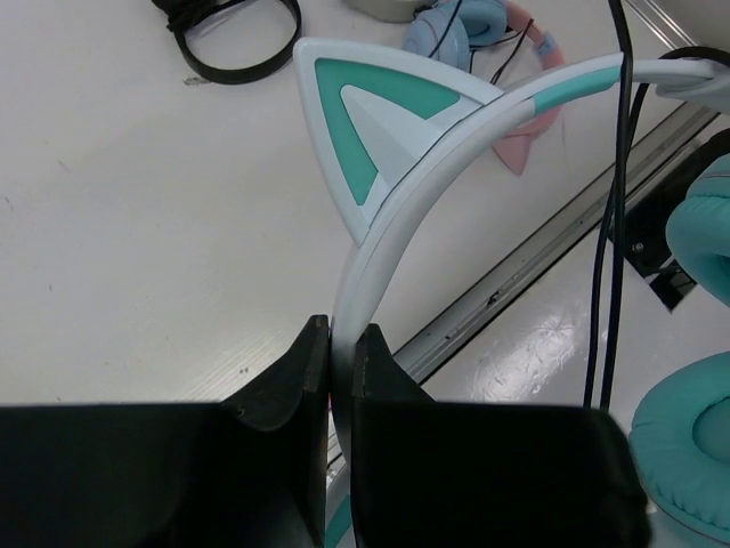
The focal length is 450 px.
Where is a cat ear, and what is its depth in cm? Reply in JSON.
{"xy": [379, 103], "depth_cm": 11.3}
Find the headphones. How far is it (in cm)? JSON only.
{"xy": [480, 23], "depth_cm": 51.7}
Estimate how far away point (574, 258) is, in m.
0.52
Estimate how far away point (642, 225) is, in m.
0.53
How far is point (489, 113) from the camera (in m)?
0.11
